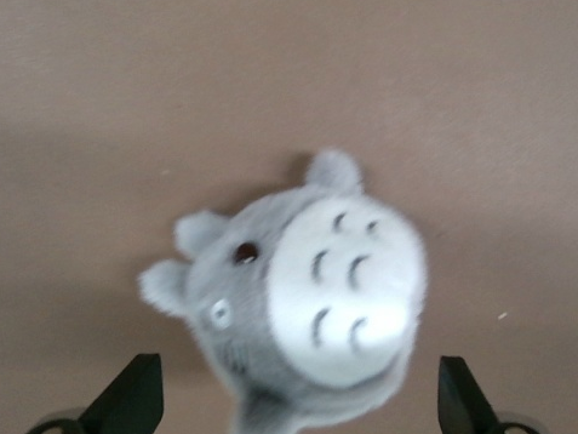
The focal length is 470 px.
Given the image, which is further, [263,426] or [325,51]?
[325,51]

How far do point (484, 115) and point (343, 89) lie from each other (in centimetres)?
7.0

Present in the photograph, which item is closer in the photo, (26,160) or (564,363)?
(26,160)

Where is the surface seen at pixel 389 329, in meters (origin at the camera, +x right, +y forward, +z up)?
(0.035, 0.159, -0.038)

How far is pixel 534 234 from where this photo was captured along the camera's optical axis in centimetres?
22.8

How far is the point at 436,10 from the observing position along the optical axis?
207 mm

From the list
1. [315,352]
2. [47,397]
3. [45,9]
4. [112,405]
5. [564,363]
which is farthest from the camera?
[564,363]

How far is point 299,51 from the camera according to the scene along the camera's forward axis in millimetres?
203

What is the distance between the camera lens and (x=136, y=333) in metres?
0.21

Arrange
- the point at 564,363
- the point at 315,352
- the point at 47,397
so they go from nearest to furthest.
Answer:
the point at 315,352, the point at 47,397, the point at 564,363

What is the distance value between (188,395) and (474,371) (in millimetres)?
142

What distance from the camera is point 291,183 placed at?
21.1 centimetres

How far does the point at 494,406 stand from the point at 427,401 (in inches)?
1.52

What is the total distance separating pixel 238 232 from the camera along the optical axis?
0.587 feet

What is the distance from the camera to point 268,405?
0.16 meters

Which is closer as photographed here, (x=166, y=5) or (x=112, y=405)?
(x=112, y=405)

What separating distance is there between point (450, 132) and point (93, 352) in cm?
18.9

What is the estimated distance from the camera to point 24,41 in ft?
0.63

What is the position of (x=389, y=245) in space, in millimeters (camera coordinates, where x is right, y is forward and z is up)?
(36, 167, -10)

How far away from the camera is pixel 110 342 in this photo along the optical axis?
21.4 centimetres

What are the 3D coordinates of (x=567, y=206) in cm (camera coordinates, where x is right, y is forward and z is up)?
(14.3, 22.8, 0.5)

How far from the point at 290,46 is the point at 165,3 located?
0.05 m

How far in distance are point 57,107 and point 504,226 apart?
20.9 centimetres
